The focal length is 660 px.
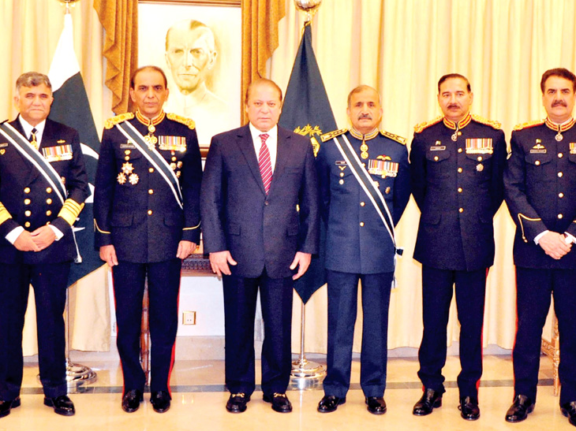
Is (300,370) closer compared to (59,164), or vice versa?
(59,164)

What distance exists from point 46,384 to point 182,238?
1002mm

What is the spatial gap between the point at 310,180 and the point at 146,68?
1.01 metres

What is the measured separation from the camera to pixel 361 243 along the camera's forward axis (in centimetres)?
337

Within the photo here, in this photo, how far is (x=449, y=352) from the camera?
15.9 ft

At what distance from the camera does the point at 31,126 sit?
335cm

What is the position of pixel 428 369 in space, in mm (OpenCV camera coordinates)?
(732, 804, 3455)

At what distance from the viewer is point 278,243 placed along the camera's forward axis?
3.30 metres

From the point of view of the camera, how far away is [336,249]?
11.2 ft

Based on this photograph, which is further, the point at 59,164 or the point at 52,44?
the point at 52,44

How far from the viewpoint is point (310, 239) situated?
3357 millimetres

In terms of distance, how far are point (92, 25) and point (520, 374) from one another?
3410 mm

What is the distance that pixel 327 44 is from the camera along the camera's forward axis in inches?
181

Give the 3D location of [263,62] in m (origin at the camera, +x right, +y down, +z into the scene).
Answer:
(-0.17, -1.03, 4.49)

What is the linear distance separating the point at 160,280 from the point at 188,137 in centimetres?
76

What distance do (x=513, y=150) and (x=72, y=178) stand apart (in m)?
2.24

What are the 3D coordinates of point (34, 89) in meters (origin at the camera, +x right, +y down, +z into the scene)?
(-1.25, -0.62, 3.29)

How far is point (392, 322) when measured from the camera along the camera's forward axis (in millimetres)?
4724

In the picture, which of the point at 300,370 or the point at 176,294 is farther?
the point at 300,370

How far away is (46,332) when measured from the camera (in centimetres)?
334

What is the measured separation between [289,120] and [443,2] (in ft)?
4.83
